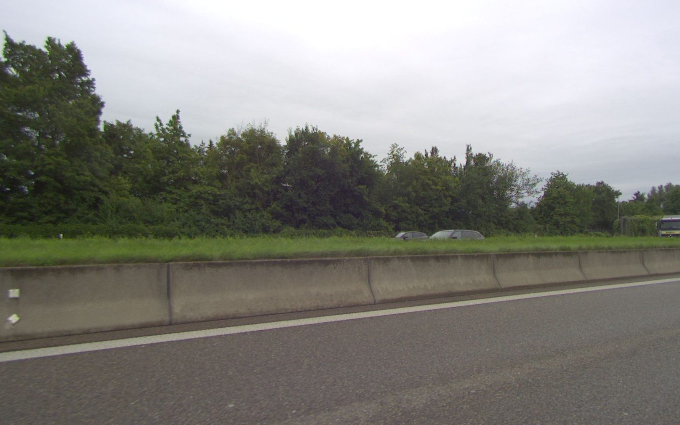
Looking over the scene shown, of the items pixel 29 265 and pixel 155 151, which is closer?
pixel 29 265

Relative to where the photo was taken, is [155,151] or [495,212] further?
[495,212]

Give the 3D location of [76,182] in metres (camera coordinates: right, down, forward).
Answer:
(-20.55, -2.27, 31.56)

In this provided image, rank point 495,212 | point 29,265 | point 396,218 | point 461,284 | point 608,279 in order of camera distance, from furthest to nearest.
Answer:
point 495,212, point 396,218, point 608,279, point 461,284, point 29,265

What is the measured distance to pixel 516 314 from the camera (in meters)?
6.82

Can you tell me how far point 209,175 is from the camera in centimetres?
4016

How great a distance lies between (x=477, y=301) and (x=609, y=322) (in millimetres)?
2004

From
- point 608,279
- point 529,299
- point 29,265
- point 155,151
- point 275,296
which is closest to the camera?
point 29,265

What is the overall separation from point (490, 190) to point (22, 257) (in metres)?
62.0

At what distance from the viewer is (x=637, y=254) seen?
1338 centimetres

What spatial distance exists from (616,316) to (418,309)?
125 inches

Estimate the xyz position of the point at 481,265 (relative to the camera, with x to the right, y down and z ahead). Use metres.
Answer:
(3.15, 1.15, 9.38)

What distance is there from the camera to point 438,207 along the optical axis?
50.0 metres

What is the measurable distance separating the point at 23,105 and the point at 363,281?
3369 centimetres

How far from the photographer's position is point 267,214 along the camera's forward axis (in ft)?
130

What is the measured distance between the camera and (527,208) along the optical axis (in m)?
70.6

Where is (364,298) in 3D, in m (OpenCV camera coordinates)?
(0.44, 1.46, 7.39)

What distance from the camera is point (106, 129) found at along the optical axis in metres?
49.2

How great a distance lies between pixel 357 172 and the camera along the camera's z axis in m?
46.3

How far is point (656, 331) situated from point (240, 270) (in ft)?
19.9

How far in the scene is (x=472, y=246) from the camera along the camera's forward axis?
9469mm

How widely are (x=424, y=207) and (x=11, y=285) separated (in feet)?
159

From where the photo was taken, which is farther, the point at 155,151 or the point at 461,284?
the point at 155,151
